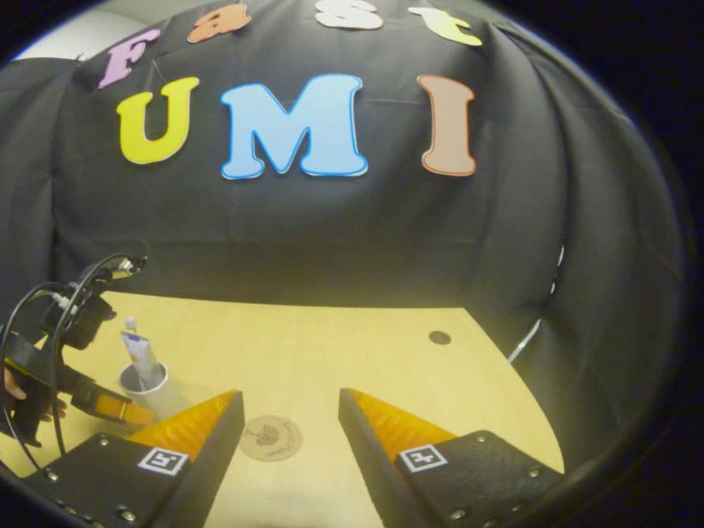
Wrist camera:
What's the length of the vector from the spot at (464,342) to the spot at (291,328) (millimetres)? Digits only.

404

From where this photo was taken, how far away is the spot at (418,401) (millimetres)? Digits only.

371

Distance, the spot at (118,288) to the spot at (262,237) (millimetres)? Digits only.

600

Depth of the spot at (150,261) from the viewer (millimetres)? Digits only.

617

What's the 3D distance the spot at (418,401) to the spot at (150,261) (millimetres)? Digits only.

810

